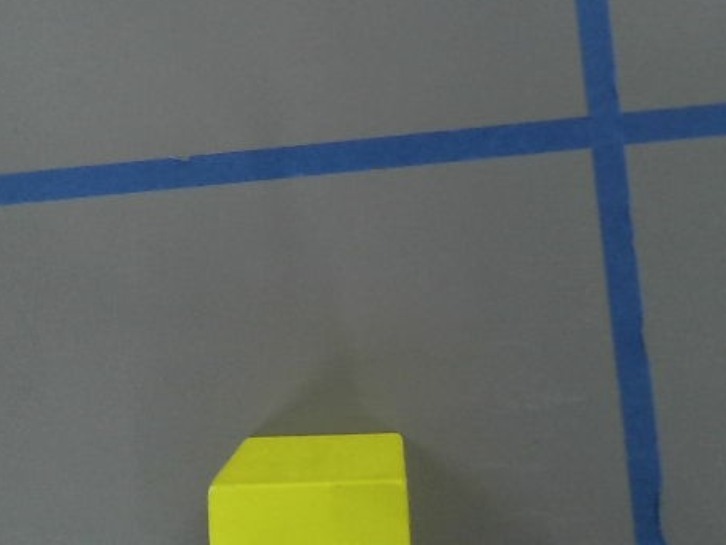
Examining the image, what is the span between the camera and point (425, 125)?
22.9 centimetres

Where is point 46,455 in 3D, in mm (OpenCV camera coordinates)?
(-102, 59, 235)

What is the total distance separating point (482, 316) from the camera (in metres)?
0.230

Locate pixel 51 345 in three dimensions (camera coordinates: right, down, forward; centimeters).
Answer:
(-10.0, 2.3, 23.4)

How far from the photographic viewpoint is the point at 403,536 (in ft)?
0.588

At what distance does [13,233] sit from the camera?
234 millimetres

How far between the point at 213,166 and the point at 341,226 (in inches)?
1.78

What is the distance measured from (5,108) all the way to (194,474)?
0.436ft

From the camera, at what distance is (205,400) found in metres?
0.233

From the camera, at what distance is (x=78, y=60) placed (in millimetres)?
232

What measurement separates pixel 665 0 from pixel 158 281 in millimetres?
181

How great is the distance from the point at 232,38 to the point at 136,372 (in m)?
0.111

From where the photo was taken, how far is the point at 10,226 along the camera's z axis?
0.234 metres

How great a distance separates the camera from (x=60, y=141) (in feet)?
0.763

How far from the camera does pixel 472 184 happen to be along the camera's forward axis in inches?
9.01

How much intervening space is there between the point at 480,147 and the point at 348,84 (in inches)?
1.82

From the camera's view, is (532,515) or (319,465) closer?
(319,465)

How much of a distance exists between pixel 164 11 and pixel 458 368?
0.482 feet

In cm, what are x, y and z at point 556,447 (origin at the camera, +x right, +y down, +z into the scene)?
(6.0, 5.4, 23.0)

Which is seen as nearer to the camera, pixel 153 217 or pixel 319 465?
pixel 319 465
